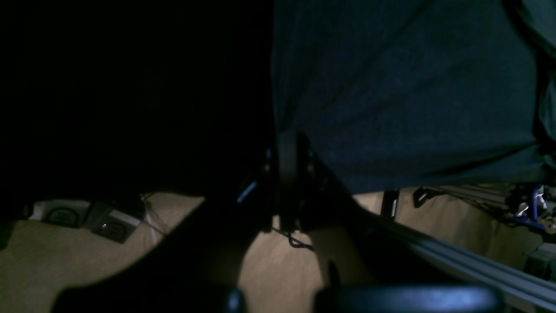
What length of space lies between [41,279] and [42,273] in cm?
1.8

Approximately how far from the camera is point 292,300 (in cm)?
112.7

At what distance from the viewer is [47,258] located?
631mm

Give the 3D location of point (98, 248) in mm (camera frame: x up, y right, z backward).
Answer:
(-264, -539, -687)

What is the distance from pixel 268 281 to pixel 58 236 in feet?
2.476

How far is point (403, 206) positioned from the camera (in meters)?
1.569

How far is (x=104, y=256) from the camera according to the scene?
0.697m

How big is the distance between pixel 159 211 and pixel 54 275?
0.306 meters

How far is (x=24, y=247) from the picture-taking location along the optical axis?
23.65 inches

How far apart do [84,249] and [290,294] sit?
0.842 m

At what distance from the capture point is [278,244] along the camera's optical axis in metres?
1.032

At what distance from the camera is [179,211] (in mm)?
777

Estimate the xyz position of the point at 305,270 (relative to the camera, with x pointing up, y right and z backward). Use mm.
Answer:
(-539, 111, -1135)

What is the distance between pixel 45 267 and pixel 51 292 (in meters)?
0.078

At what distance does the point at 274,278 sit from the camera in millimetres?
1051

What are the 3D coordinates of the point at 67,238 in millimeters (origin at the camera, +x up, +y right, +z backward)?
(-223, -596, -646)

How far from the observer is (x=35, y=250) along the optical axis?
0.614m
